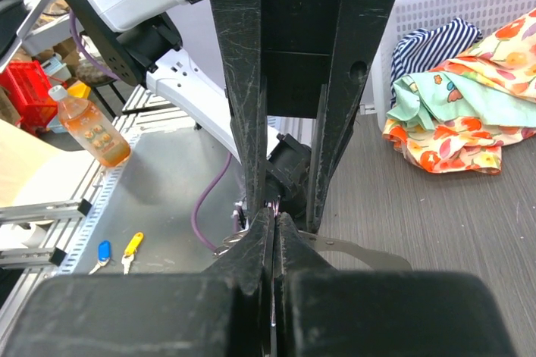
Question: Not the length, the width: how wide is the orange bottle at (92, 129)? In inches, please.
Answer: I'd put it at 3.0 in.

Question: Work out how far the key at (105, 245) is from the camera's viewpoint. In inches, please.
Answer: About 24.7 in.

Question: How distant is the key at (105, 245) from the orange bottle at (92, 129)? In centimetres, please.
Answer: It's about 24.8 cm.

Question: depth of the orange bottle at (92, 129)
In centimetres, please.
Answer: 69.1 cm, roughly.

